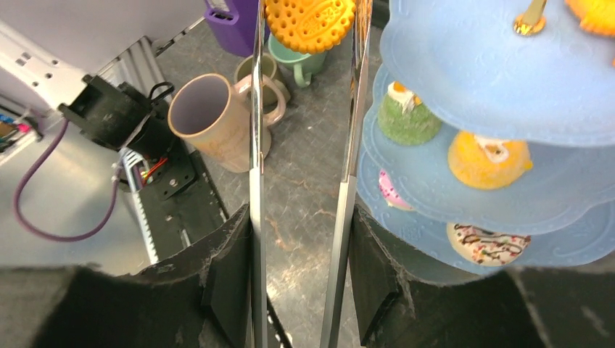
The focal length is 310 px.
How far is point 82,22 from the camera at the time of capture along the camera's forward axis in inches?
23.83

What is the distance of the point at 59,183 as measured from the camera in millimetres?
578

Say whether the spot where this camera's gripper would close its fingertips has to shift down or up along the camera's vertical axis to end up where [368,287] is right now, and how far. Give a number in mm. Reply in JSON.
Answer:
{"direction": "down", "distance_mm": 19}

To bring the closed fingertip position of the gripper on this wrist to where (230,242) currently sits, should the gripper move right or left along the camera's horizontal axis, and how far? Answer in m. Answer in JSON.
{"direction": "left", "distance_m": 0.022}

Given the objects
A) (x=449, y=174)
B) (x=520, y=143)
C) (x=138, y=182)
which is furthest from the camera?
(x=138, y=182)

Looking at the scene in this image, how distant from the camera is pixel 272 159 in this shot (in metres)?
0.441

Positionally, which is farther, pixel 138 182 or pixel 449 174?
pixel 138 182

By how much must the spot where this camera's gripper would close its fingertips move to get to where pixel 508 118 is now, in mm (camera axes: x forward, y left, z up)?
(1, -99, 44)

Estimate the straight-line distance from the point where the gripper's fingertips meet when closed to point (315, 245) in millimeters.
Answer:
235

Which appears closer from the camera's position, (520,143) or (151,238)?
(520,143)

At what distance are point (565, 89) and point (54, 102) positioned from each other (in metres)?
0.486

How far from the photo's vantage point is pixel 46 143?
643 mm

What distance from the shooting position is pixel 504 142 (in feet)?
0.695

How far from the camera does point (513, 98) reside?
0.156 metres

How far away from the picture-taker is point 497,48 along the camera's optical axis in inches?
6.67

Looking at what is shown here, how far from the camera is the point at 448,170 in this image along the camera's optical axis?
25.5cm

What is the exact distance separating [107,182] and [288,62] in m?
0.375

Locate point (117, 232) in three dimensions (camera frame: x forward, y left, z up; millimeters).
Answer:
(485, 294, -89)

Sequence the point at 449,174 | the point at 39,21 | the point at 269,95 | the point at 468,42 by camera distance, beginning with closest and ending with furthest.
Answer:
the point at 468,42 < the point at 449,174 < the point at 269,95 < the point at 39,21

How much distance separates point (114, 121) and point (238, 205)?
0.623ft

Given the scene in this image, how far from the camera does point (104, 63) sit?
26.81 inches

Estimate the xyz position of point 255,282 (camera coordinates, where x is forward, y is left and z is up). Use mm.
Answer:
(121, 19, -42)

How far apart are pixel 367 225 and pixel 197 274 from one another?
6.3 cm

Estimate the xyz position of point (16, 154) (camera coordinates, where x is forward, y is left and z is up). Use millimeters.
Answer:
(663, 618, 43)

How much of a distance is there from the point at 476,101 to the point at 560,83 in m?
0.038

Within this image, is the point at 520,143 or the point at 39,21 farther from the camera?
the point at 39,21

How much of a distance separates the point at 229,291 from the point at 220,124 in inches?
11.22
